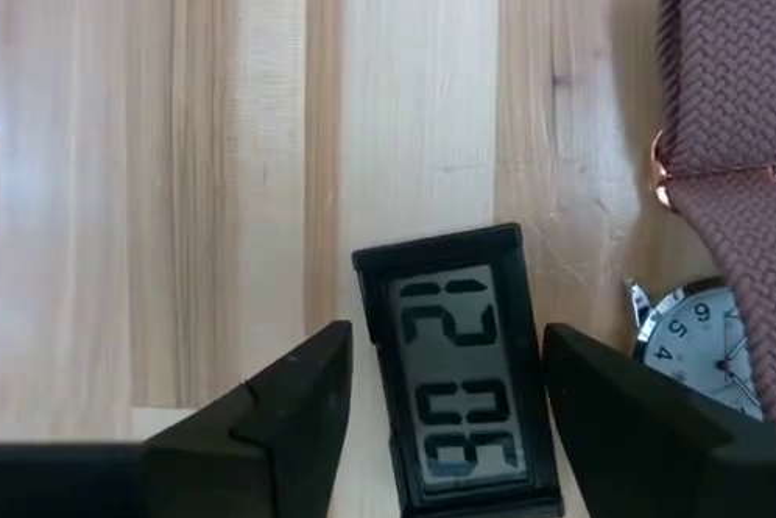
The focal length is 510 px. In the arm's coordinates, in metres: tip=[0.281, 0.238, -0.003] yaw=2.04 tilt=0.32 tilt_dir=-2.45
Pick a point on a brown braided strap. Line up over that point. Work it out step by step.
Brown braided strap: at (737, 177)
Going straight down, the gripper lands at: (450, 344)
Error right in the picture ~ 0.055 m
Error up in the picture ~ 0.035 m
Picture right, in the arm's axes = (cos(yaw), sin(yaw)) = (cos(2.04), sin(2.04)) = (-0.452, 0.892)
Picture up, in the arm's axes = (-sin(yaw), cos(yaw)) = (-0.892, -0.452)
Move = error right * picture right + error up * picture up = 0.055 * (-0.452, 0.892) + 0.035 * (-0.892, -0.452) = (-0.056, 0.033) m
Target = tip + move = (0.281, 0.238) + (-0.056, 0.033) = (0.225, 0.271) m
Distance to move = sqrt((-0.056)**2 + 0.033**2) = 0.065 m
Lined up before the move (within 0.02 m)? 0.065 >= 0.02, so no
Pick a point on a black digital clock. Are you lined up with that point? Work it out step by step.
Black digital clock: at (457, 383)
Going straight down, the gripper lands at: (450, 344)
Error right in the picture ~ 0.001 m
Error up in the picture ~ -0.007 m
Picture right, in the arm's axes = (cos(yaw), sin(yaw)) = (cos(2.04), sin(2.04)) = (-0.452, 0.892)
Picture up, in the arm's axes = (-sin(yaw), cos(yaw)) = (-0.892, -0.452)
Move = error right * picture right + error up * picture up = 0.001 * (-0.452, 0.892) + (-0.007) * (-0.892, -0.452) = (0.006, 0.004) m
Target = tip + move = (0.281, 0.238) + (0.006, 0.004) = (0.287, 0.242) m
Distance to move = sqrt(0.006**2 + 0.004**2) = 0.007 m
Lined up (within 0.02 m)? 0.007 < 0.02, so yes
